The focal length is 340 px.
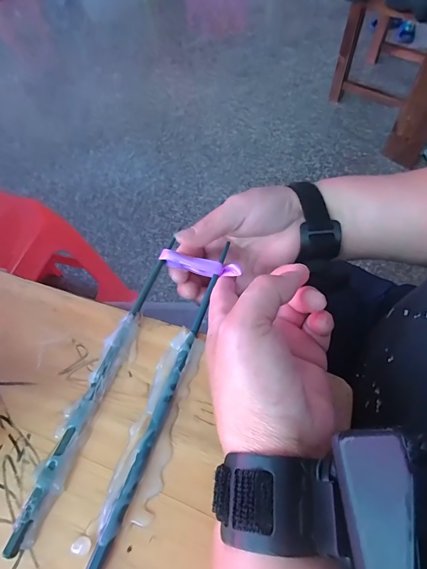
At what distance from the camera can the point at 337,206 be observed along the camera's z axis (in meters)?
0.284

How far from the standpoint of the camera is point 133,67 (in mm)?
1806

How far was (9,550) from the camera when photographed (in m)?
0.185

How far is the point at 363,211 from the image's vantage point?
0.282 meters

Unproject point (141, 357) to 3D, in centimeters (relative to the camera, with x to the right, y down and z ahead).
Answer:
(-5.2, 5.2, 24.3)

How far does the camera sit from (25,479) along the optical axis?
20.8 centimetres

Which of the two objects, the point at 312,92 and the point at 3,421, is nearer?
the point at 3,421

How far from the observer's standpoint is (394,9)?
1.111 metres

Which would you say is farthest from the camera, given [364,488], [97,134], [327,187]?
[97,134]

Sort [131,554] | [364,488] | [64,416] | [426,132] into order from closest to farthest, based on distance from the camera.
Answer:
[364,488] < [131,554] < [64,416] < [426,132]

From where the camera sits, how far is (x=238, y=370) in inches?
6.27

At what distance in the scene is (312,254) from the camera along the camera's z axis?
29.4cm

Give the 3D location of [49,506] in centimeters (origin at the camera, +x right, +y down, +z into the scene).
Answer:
(-9.5, 12.9, 19.7)

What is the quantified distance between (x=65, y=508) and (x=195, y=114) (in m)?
1.586

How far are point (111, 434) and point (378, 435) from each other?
159 mm

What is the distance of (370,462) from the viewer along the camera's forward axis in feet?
0.422

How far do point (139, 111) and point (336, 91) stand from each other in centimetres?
86.9

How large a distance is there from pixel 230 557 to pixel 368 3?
1558 mm

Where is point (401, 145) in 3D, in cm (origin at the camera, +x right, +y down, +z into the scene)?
(68.8, -51.0, 124.1)

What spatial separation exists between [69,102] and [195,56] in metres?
0.700

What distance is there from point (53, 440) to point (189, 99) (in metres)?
1.650

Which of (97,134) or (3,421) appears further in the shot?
(97,134)
